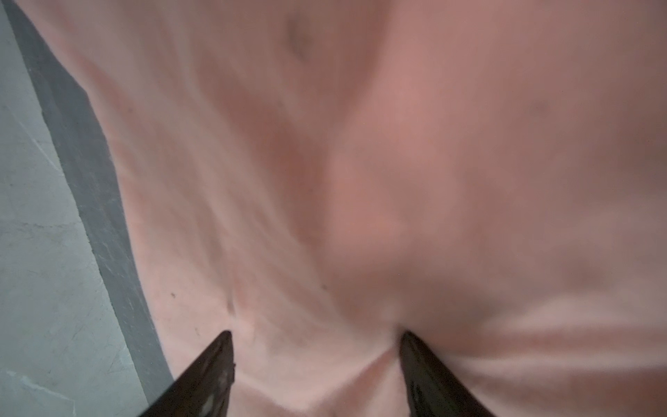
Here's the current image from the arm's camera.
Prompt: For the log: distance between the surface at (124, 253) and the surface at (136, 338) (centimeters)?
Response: approximately 13.0 cm

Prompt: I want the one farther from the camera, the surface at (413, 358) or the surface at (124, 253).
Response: the surface at (124, 253)

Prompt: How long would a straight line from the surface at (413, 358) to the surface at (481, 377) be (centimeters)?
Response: approximately 2.8 cm

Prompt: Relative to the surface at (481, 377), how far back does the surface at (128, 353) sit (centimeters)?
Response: approximately 24.6 cm

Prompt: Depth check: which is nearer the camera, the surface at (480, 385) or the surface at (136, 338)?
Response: the surface at (480, 385)

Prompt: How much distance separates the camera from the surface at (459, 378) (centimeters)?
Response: approximately 9.1 cm

